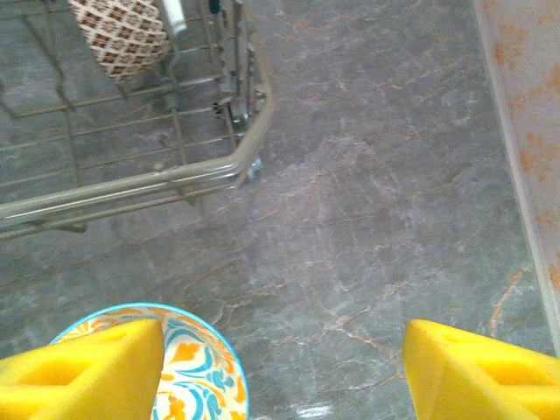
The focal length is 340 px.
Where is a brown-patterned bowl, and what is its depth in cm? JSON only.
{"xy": [125, 34], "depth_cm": 22.3}
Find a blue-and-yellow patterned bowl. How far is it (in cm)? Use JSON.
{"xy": [203, 384], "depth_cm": 23.1}
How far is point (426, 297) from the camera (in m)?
0.33
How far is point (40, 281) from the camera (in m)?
0.29
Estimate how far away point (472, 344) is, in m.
0.07
